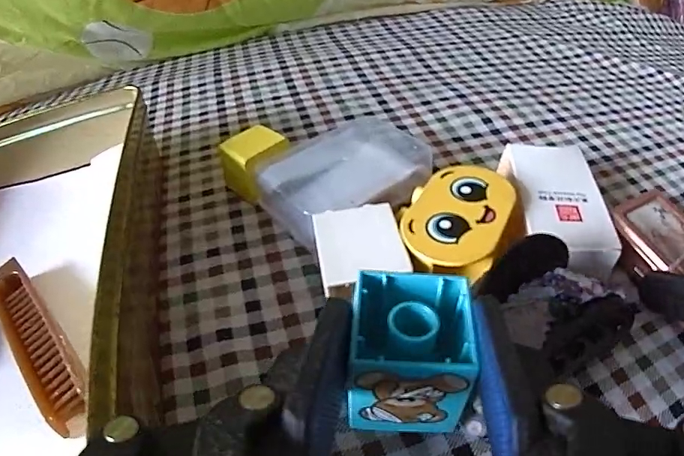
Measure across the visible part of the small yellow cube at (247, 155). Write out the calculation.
Physical size ≈ 3.8 cm
Edge pixels: (229, 188), (264, 126)
Apparent size = √((264 − 229)² + (188 − 126)²) = 71 px
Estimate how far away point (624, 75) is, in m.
0.379
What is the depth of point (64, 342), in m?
0.133
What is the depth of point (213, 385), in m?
0.147
